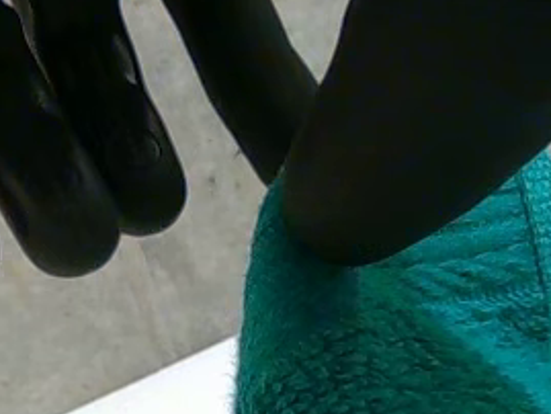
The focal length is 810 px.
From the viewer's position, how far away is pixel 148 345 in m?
0.76

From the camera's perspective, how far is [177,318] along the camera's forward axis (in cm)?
77.6

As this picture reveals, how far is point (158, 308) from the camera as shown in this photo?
76.8 cm

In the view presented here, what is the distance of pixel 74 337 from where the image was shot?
28.88 inches

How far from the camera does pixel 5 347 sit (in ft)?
2.31

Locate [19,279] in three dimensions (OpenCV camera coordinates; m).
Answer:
(-0.234, 0.066, 0.710)

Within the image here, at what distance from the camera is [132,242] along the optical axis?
755 mm

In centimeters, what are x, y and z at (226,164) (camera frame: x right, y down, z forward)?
(-4.9, -4.0, 79.3)

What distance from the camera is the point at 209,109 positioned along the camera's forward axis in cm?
78.4

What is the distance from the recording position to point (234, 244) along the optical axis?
31.45 inches

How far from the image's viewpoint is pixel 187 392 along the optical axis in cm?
68.1
